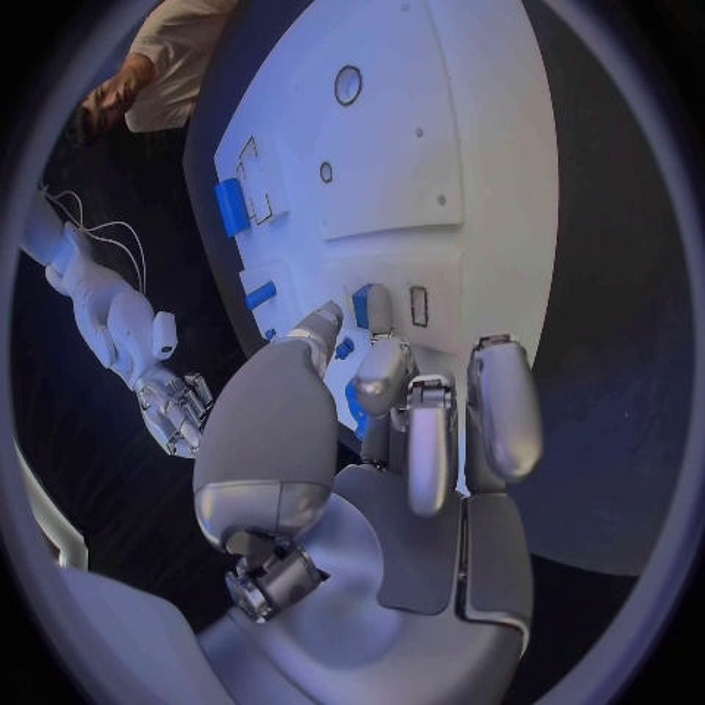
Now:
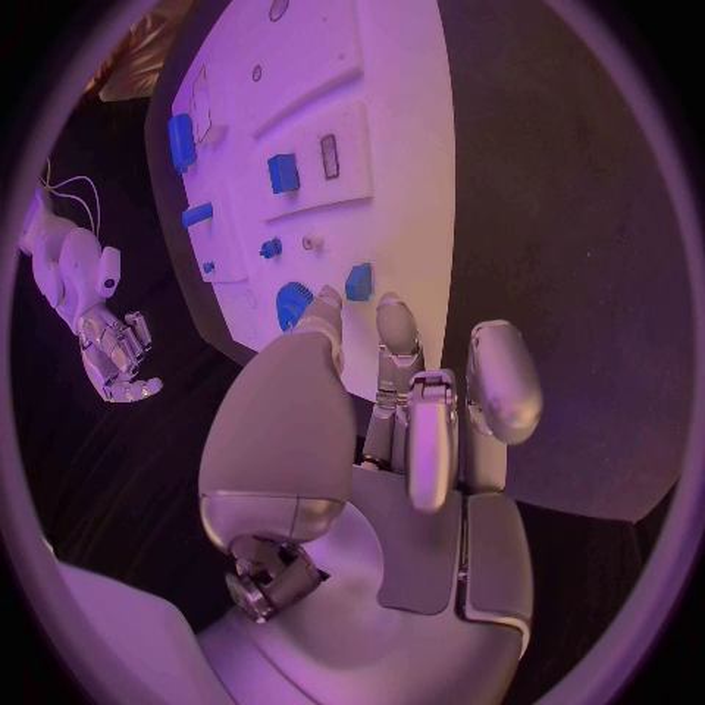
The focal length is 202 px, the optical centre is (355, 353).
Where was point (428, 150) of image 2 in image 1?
[515, 327]
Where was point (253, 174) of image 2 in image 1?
[325, 277]
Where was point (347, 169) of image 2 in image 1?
[436, 324]
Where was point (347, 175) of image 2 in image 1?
[436, 329]
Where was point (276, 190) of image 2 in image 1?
[361, 325]
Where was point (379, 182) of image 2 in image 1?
[465, 340]
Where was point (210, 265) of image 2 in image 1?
[272, 331]
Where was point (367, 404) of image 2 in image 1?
hidden
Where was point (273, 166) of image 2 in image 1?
[360, 306]
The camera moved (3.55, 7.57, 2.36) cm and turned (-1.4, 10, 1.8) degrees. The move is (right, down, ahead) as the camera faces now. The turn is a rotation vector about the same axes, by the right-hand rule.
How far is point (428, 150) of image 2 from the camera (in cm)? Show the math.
Same point in image 1: (515, 327)
Lens distortion: too large to triangulate
Depth by eye: about 8.9 cm
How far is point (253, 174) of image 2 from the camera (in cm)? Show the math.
Same point in image 1: (325, 277)
Lens distortion: too large to triangulate
Depth by eye: about 14.6 cm
